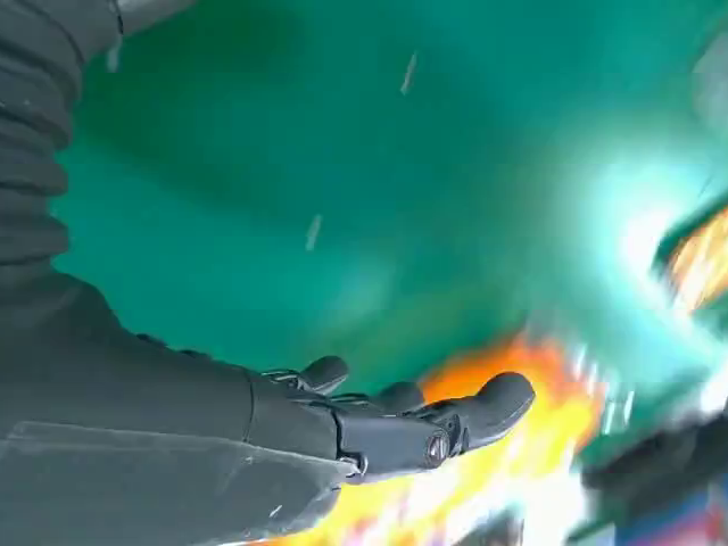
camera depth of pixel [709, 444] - 71 centimeters
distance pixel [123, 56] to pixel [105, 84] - 1 centimeter
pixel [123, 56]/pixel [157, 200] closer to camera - pixel [123, 56]
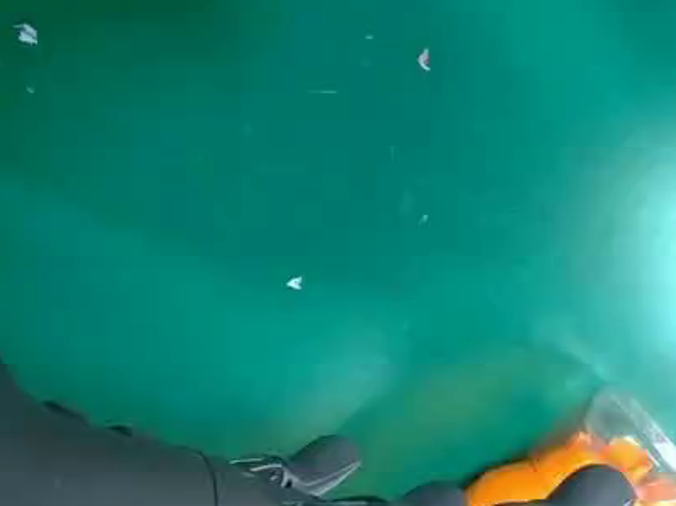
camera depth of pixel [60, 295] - 20 centimeters
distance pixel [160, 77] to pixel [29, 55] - 3 centimeters
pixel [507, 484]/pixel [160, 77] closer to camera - pixel [160, 77]
